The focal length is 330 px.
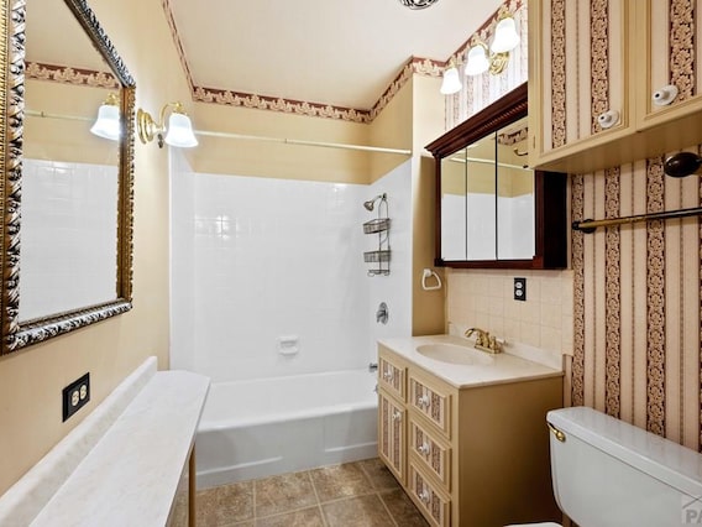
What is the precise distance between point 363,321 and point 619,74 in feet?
7.97

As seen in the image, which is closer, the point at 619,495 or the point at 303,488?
the point at 619,495

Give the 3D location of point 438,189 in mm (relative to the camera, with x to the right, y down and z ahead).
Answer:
(574, -491, 2253)

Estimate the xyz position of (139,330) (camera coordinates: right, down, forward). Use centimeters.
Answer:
(-94, 30, 142)

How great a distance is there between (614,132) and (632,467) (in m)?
1.00

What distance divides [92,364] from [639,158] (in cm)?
197

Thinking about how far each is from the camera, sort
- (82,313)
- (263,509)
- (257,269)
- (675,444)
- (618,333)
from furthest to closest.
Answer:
(257,269) → (263,509) → (618,333) → (675,444) → (82,313)

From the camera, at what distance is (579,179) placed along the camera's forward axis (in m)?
1.49

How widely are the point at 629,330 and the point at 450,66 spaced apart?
6.03 feet

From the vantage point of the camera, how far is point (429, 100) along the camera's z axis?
7.67ft

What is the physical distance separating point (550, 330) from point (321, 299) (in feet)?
5.98

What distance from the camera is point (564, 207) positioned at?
1.53m

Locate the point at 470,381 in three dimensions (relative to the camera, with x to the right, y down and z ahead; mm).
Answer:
(487, 485, 1399)

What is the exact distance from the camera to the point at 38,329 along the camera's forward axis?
711 mm

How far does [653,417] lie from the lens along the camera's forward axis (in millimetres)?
1228

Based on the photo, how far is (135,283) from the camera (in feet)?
4.58

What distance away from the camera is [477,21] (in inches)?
77.7

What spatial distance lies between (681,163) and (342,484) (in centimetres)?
209

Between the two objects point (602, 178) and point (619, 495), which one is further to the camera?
point (602, 178)

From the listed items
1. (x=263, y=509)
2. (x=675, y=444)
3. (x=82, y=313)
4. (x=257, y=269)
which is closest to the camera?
(x=82, y=313)

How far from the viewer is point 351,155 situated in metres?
3.05

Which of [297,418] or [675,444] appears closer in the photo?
[675,444]

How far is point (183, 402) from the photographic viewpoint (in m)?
1.24
